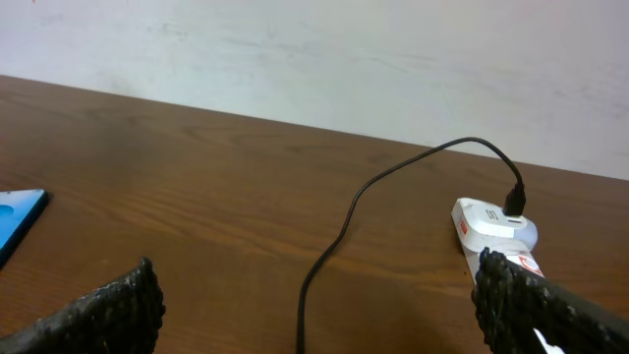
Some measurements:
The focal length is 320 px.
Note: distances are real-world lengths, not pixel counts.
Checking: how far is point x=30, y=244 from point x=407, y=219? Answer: 0.41 m.
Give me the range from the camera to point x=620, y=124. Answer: 0.53 m.
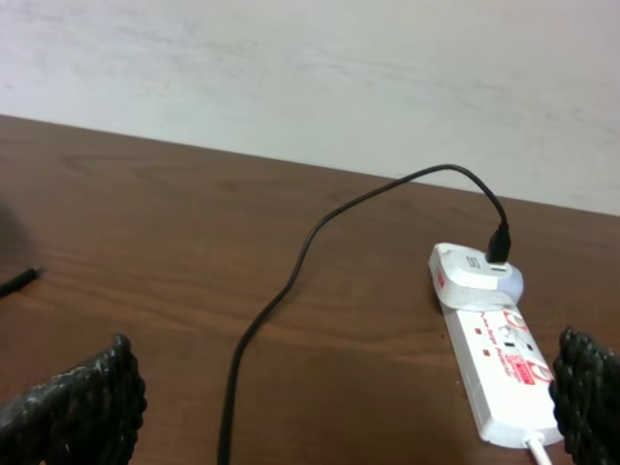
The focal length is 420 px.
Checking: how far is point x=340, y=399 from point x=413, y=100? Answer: 0.42 m.
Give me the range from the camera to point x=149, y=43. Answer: 0.55 m.
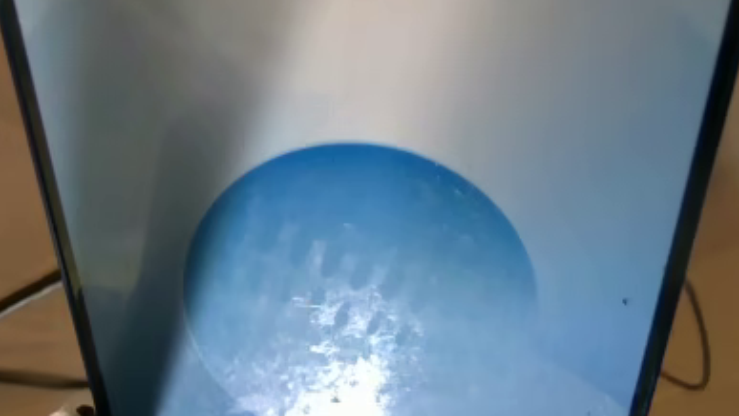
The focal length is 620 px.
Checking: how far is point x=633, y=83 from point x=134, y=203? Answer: 0.06 m.
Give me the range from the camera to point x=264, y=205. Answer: 0.07 m.
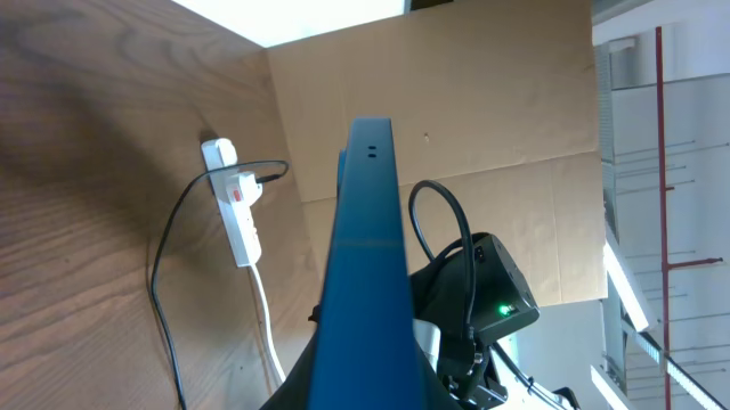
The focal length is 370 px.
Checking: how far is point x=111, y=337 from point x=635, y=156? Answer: 3.38 m.
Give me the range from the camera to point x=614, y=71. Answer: 2.82 m.
